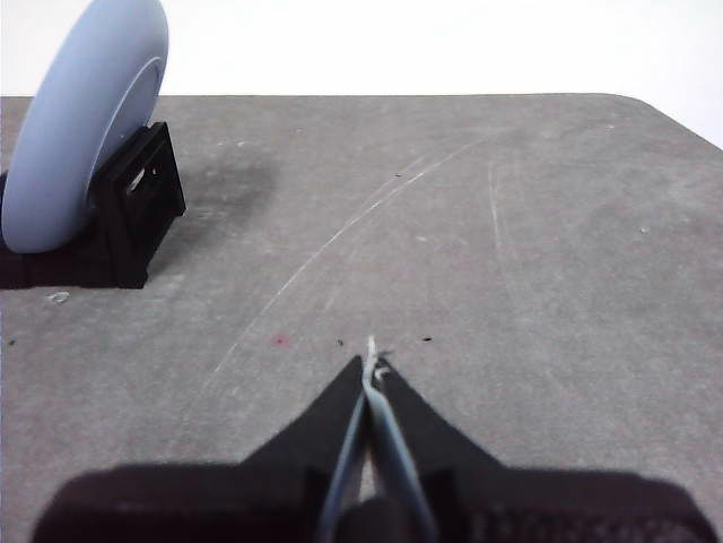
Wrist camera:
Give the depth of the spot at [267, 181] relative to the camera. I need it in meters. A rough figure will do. 0.50 m
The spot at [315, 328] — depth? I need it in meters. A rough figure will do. 0.32 m
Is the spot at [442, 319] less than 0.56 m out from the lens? Yes
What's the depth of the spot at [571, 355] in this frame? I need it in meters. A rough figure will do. 0.30 m
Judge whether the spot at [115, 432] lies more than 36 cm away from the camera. No
